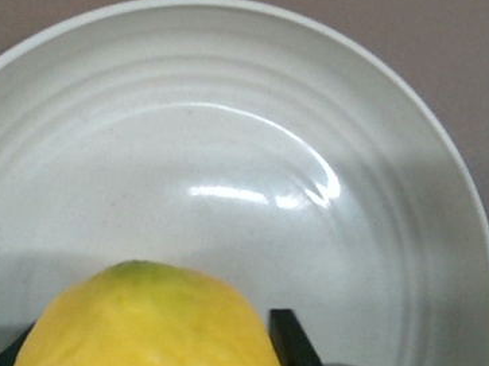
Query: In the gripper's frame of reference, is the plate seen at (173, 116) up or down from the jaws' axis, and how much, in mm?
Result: up by 71
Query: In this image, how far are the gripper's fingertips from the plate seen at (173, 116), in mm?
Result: 72
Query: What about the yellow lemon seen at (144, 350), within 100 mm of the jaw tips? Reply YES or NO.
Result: YES
